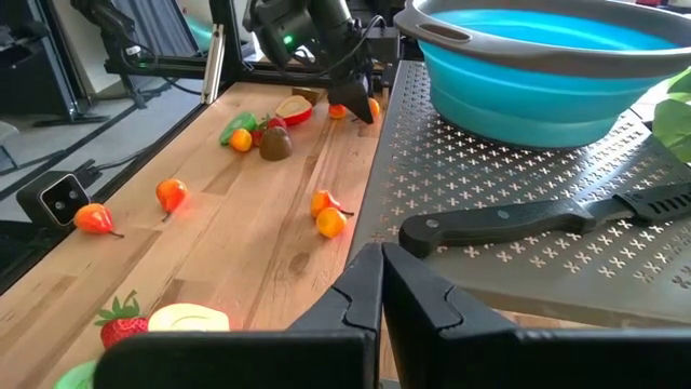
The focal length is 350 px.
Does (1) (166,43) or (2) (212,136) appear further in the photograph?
(1) (166,43)

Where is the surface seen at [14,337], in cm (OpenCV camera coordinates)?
(-26.7, 11.3, 27.5)

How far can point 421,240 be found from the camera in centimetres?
16.6

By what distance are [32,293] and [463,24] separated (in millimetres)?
454

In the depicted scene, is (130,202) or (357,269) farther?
(130,202)

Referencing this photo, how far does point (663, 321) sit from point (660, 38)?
0.752 feet

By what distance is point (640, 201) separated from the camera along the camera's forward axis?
196 mm

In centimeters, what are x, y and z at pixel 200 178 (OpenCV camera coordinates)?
(-19.4, -2.0, 44.7)

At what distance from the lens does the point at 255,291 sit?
314 mm

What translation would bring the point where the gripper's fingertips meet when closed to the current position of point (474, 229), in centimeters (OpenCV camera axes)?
(5.0, -0.1, 6.3)

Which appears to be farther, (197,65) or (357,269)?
(197,65)

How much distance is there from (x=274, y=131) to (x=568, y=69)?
0.38 m

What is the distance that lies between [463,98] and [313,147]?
0.990 ft

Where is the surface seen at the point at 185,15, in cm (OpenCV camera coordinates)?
(-156.4, -167.3, 325.7)

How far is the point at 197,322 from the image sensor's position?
0.848ft

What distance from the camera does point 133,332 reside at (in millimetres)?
255

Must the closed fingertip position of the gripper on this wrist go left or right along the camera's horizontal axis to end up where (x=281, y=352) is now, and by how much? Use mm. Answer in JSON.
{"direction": "left", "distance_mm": 17}

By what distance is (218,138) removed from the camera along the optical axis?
0.53 meters

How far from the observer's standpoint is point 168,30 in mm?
2790

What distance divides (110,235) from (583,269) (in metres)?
0.42

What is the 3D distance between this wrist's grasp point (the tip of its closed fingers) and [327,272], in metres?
0.23

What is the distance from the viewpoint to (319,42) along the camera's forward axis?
0.49m

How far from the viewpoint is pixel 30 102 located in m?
2.33

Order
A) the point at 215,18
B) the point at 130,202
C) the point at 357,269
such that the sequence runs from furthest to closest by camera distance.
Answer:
the point at 215,18, the point at 130,202, the point at 357,269

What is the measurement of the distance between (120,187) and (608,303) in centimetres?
49.0

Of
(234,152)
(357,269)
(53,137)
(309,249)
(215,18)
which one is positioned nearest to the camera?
(357,269)

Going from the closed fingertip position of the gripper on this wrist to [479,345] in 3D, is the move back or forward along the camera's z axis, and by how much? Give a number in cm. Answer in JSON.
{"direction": "back", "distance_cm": 6.4}
